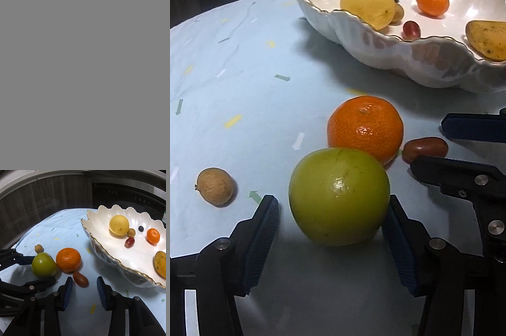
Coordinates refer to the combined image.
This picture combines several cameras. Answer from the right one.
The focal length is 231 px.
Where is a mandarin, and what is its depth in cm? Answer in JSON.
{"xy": [365, 129], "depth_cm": 12.2}
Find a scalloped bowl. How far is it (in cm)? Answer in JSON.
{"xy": [426, 62], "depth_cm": 12.7}
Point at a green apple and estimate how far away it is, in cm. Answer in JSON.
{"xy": [338, 195], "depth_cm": 8.7}
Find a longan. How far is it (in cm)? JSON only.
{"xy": [216, 186], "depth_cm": 11.8}
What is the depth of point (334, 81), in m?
0.19
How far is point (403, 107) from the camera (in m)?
0.17
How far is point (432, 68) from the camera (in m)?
0.13
